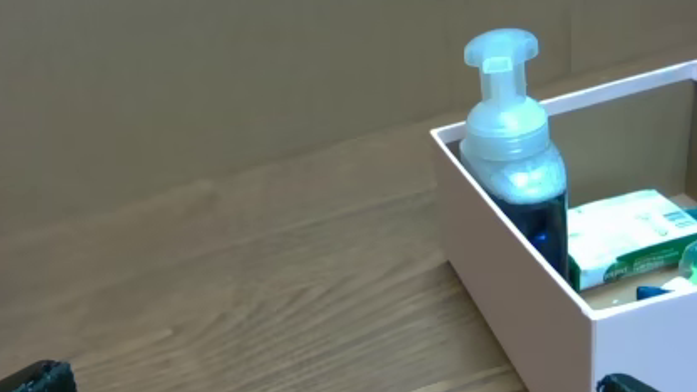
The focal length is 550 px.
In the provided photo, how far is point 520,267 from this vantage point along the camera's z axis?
0.801ft

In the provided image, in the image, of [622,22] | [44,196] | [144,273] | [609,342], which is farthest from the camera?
[622,22]

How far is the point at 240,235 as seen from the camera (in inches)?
19.20

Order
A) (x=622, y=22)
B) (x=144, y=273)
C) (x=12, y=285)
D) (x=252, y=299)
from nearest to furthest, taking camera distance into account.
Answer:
1. (x=252, y=299)
2. (x=144, y=273)
3. (x=12, y=285)
4. (x=622, y=22)

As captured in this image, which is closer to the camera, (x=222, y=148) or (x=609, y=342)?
(x=609, y=342)

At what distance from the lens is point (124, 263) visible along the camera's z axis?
1.593ft

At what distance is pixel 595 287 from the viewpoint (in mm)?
338

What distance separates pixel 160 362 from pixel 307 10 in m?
0.360

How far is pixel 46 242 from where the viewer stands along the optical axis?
1.822ft

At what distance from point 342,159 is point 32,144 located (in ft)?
1.049

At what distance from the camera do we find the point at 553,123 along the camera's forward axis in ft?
1.167

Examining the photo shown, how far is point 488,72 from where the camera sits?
269 mm

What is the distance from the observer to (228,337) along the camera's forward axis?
37.1cm

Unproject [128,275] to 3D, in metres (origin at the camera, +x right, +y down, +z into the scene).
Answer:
(-0.192, 0.069, 0.467)

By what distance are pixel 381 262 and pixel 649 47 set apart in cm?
46.3

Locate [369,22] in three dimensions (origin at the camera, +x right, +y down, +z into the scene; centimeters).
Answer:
(2.1, -17.9, 56.4)

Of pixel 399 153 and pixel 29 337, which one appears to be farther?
pixel 399 153

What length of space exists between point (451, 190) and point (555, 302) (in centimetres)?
12.5

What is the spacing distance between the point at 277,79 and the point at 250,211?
0.147 m

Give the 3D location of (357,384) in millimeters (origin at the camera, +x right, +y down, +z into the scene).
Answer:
(5, 109, 314)

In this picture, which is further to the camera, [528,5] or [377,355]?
[528,5]

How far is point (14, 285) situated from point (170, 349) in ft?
0.736

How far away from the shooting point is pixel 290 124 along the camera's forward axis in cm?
59.8
